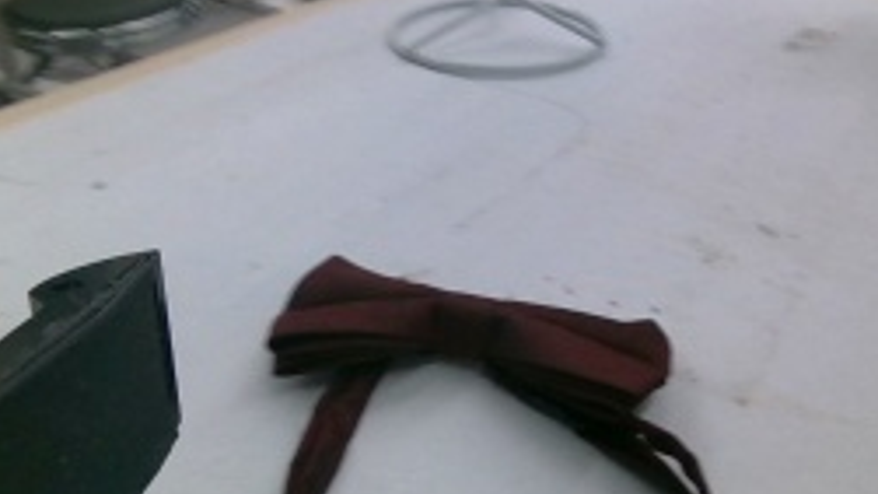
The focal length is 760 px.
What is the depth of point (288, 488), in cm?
19.7
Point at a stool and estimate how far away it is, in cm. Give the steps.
Pixel: (99, 8)
Opposite edges: (9, 24), (204, 5)
Span in pixels = √((204 − 9)² + (24 − 5)²) = 196 px
Real span ≈ 28.7 cm
Distance = focal length × real span ÷ span in pixels = 760 × 28.7 ÷ 196 = 111.3 cm
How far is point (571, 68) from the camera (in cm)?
44.7
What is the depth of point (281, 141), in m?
0.372
